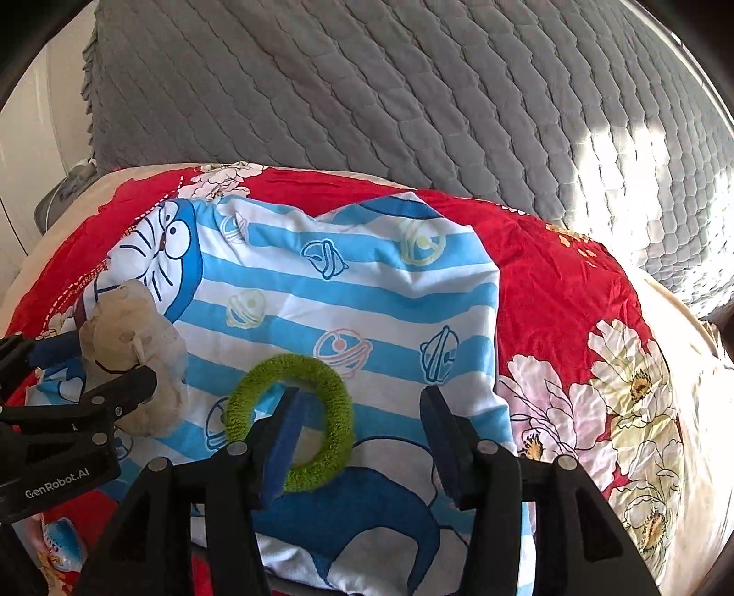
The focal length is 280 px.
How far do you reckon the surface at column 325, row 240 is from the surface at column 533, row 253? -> Roughly 0.21 metres.
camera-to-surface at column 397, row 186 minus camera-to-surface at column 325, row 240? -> Roughly 0.16 metres farther from the camera.
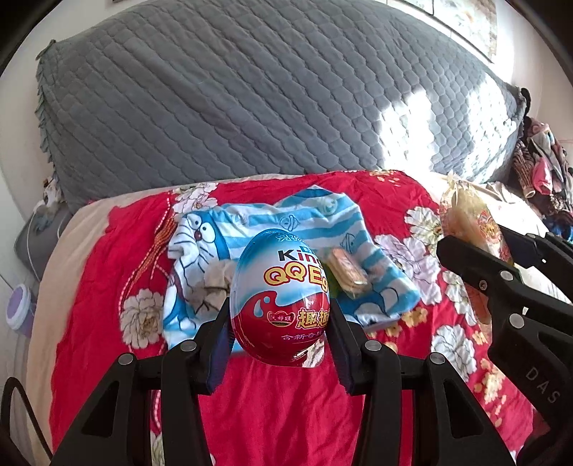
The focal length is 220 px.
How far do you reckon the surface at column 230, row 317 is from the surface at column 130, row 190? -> Roughly 0.61 metres.
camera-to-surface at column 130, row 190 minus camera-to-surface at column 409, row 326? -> Roughly 0.24 metres farther from the camera.
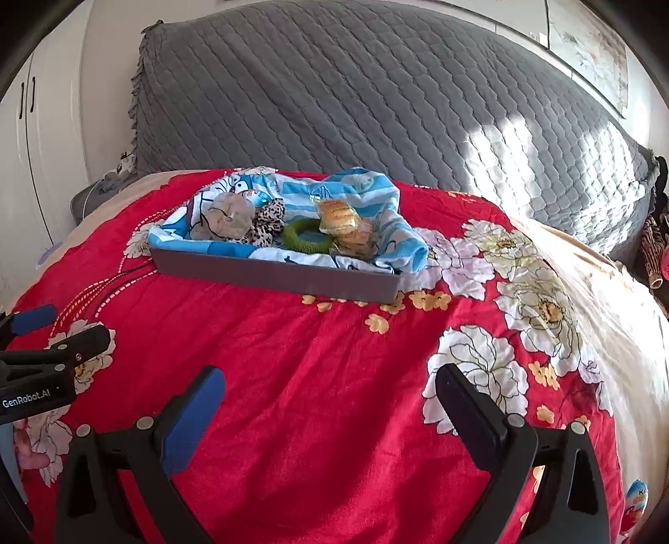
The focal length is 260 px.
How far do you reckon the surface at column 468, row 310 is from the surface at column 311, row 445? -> Roughly 0.19 metres.
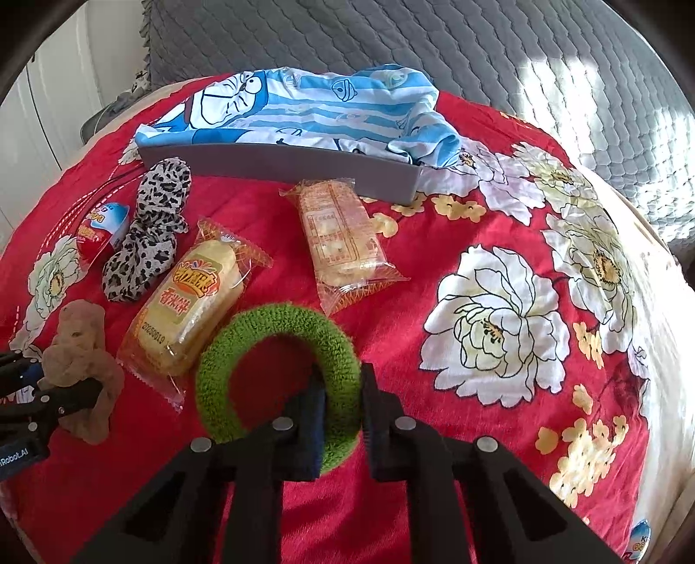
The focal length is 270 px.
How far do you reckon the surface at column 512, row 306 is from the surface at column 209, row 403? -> Roughly 0.17 metres.
